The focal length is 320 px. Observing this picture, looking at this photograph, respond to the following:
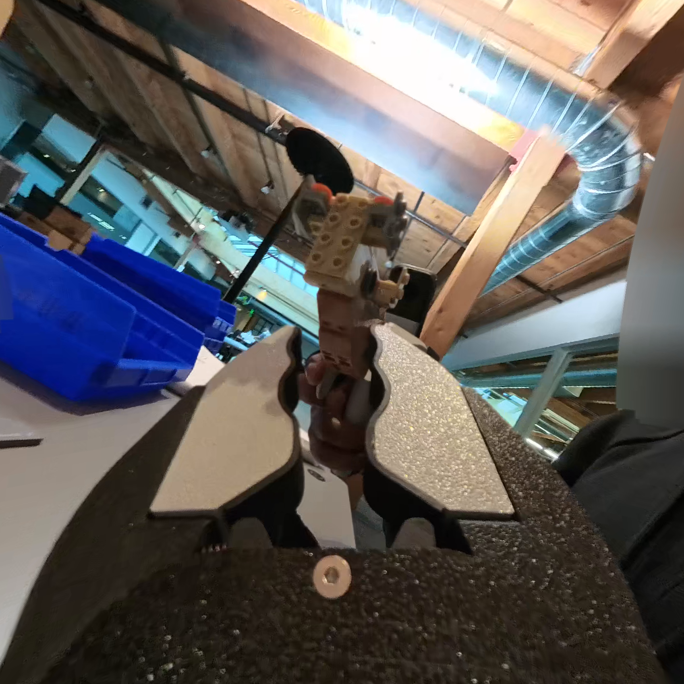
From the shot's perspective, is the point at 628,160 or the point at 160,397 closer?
the point at 160,397

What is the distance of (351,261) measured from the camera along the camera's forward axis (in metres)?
0.110

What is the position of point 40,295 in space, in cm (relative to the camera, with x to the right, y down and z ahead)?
(-27.1, -4.2, 28.9)

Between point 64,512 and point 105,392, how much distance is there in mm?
184

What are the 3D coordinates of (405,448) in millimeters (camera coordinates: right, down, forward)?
(14, 25, 74)

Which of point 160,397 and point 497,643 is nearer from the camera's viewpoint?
point 497,643

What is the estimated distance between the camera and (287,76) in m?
2.300

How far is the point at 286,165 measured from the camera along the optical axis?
460.1 centimetres

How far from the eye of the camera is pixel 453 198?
2.181m

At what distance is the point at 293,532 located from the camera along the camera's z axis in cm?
27.5

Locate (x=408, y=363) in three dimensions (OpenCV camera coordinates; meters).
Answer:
(0.021, 0.007, 0.103)

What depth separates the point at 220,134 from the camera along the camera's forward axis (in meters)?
4.670

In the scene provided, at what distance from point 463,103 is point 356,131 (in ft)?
2.203

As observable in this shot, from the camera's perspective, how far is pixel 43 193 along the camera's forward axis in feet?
7.614

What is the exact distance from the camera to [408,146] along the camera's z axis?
2233mm

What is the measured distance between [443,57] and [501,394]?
4.155 m

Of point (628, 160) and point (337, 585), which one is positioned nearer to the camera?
point (337, 585)

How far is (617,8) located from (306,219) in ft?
9.175

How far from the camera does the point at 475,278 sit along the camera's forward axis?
6.088 ft

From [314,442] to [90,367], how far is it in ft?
0.713

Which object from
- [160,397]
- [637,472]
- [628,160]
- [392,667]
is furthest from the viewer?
[628,160]

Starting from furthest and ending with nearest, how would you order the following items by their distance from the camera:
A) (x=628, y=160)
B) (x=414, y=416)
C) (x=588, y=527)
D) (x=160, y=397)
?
(x=628, y=160), (x=160, y=397), (x=414, y=416), (x=588, y=527)

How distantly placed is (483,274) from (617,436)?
5.576 feet
